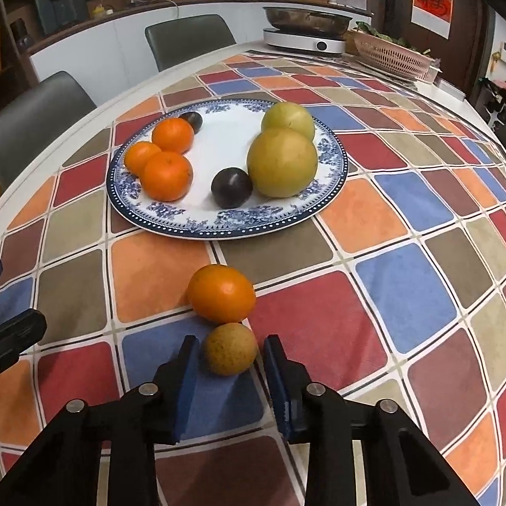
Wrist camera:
estimated width of the small round speckled brown fruit at pixel (230, 346) (centimetres) = 2.6
measured depth of the small round speckled brown fruit at pixel (230, 346) (centimetres) = 11.1
the blue-and-white plate at pixel (226, 136) depth estimate (centimetres) = 22.7
